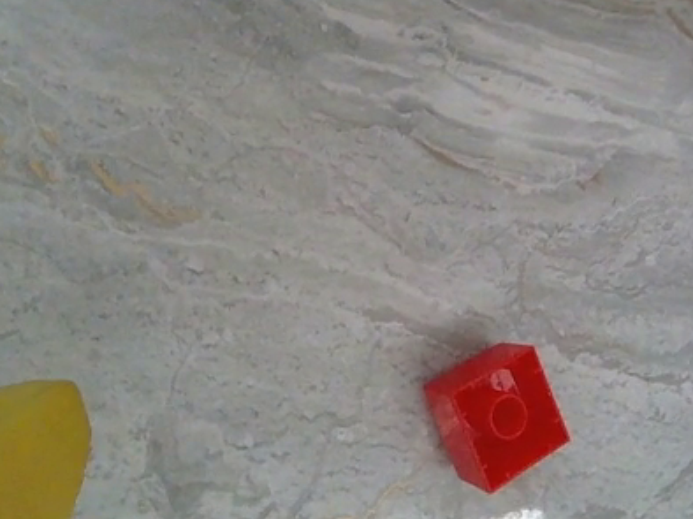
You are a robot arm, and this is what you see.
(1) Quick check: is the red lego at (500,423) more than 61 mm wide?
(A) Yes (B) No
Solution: (B)
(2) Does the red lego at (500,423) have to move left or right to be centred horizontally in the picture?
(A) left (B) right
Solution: (A)
